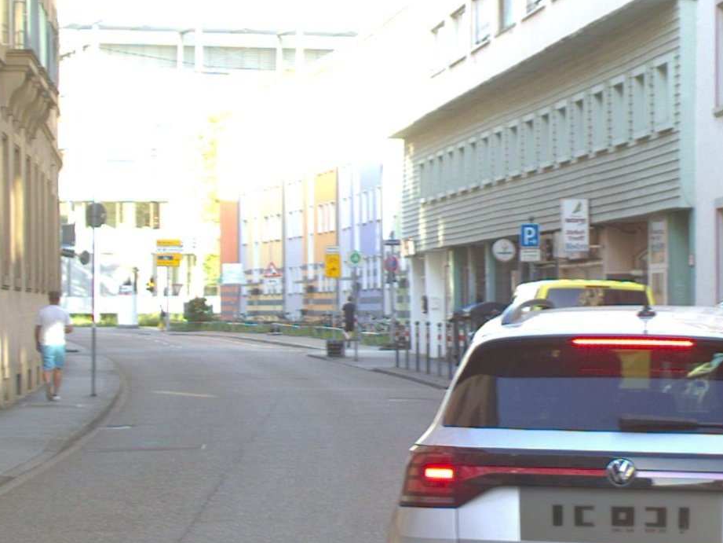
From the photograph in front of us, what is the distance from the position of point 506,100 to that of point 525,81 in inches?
114

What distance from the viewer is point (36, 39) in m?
38.6

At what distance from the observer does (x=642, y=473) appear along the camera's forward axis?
848 centimetres

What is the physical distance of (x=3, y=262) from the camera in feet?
117

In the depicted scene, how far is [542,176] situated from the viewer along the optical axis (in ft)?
194

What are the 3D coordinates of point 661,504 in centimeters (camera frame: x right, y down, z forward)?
(98, 76, 882)

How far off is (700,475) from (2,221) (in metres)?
27.3

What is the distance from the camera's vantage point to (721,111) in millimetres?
43118

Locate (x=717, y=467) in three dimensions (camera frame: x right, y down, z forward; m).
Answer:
(1.16, 0.63, 8.71)

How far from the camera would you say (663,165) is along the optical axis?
46.4 m

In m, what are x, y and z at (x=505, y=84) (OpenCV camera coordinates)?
(3.42, -4.41, 64.10)

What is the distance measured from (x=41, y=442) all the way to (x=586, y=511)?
19179mm

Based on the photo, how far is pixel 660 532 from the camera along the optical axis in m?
8.66

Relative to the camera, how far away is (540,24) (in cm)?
6074

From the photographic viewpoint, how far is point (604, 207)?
167ft
